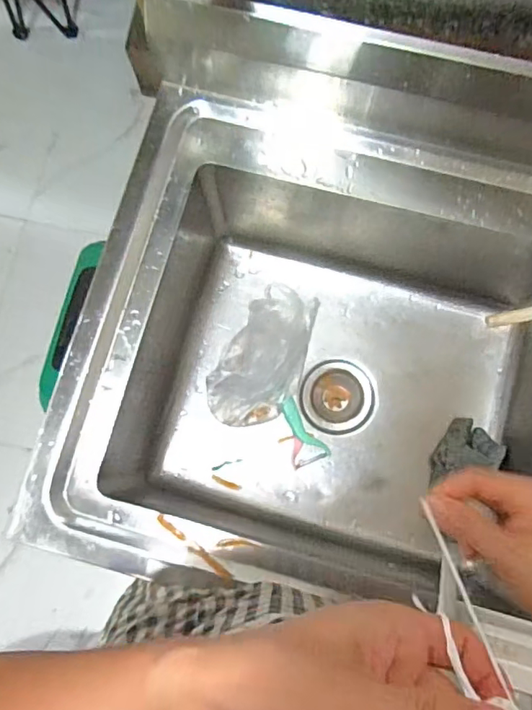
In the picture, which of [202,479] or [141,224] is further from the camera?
[202,479]

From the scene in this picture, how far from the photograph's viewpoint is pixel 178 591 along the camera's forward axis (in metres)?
0.535

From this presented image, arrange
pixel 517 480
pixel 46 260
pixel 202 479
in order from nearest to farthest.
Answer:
pixel 517 480 → pixel 202 479 → pixel 46 260

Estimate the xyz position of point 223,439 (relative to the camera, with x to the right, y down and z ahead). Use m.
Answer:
(-0.068, 0.133, 0.829)

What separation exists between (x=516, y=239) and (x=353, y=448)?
384 millimetres

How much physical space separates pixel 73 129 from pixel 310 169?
1.123 m

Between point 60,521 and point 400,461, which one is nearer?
point 60,521

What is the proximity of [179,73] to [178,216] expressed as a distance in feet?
0.561

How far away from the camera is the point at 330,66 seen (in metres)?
0.578

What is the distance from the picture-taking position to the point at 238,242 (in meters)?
0.854

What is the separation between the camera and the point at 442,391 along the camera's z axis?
0.832m

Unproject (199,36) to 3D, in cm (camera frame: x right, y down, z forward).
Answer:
(-7.3, -34.8, 57.5)

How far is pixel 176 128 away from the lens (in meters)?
0.639

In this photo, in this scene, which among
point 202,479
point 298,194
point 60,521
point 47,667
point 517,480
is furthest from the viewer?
point 202,479

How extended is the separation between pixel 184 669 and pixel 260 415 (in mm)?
596

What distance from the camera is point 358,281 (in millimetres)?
855

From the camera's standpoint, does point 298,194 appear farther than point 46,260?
No

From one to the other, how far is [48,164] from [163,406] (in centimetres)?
103.6

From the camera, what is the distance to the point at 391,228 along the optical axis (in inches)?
26.83

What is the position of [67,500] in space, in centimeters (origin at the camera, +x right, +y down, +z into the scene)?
(-21.8, 16.0, 57.9)

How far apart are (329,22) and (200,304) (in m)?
0.437

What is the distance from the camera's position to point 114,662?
0.847 feet

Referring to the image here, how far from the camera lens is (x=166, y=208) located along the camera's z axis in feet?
2.071
